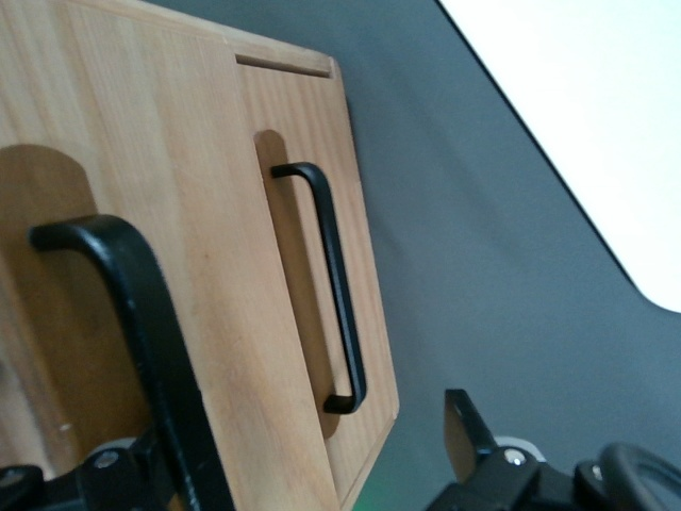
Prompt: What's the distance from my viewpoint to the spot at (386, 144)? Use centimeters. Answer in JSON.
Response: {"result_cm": 34.5}

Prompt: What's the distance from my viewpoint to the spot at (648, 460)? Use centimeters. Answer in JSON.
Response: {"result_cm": 9.3}

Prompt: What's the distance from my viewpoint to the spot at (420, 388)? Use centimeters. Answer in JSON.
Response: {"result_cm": 40.3}

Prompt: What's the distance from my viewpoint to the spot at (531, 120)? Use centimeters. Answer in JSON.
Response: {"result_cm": 28.9}

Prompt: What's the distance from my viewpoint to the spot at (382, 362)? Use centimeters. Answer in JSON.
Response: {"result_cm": 38.5}

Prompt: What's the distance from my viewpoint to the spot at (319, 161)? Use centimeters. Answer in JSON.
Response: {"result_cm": 30.0}

